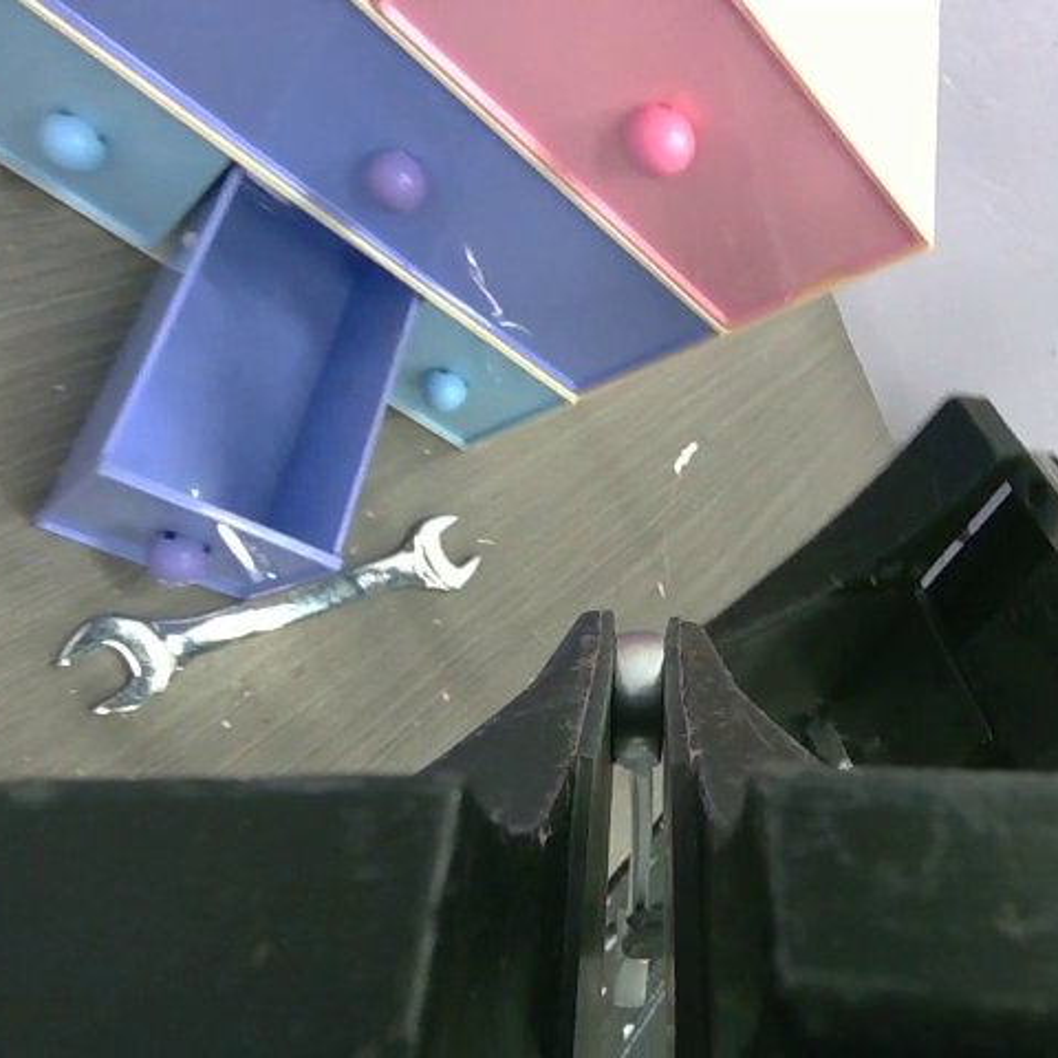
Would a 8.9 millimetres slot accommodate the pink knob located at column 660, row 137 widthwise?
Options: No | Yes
No
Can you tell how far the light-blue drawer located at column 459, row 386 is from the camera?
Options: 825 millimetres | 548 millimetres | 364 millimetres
364 millimetres
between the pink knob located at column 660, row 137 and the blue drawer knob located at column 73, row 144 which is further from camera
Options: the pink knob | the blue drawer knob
the blue drawer knob
